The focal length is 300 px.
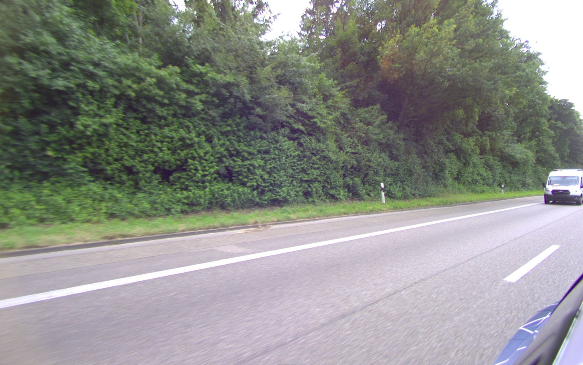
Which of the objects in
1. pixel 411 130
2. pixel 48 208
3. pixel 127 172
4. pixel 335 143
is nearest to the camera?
pixel 48 208

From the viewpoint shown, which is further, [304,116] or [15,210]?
[304,116]

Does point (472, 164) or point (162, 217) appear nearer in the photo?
point (162, 217)

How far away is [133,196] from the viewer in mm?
9954

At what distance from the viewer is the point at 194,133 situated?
36.9ft

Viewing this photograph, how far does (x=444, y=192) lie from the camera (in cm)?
2473

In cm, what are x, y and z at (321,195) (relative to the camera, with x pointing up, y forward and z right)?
(-78, 1534, 171)

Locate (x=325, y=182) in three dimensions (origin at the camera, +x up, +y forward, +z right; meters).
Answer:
(-0.15, 15.42, 1.91)

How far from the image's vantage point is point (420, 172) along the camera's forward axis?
2245cm

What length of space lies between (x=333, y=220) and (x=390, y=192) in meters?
9.89

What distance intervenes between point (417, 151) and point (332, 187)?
1234cm

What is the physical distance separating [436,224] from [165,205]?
366 inches

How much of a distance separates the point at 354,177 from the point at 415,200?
4123 mm

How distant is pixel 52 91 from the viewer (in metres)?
8.77

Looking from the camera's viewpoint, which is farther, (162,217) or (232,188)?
(232,188)

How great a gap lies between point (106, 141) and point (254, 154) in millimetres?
5301

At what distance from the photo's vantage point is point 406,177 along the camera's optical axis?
20.9 meters

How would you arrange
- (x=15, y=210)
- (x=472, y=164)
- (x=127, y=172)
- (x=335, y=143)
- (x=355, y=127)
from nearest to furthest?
(x=15, y=210)
(x=127, y=172)
(x=335, y=143)
(x=355, y=127)
(x=472, y=164)

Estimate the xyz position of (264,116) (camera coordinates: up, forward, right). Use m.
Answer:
(2.61, 13.15, -1.01)

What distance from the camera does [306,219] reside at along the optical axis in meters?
11.0

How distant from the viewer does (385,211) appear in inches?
565

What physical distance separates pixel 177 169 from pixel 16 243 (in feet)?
18.3

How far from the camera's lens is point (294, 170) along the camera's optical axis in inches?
547
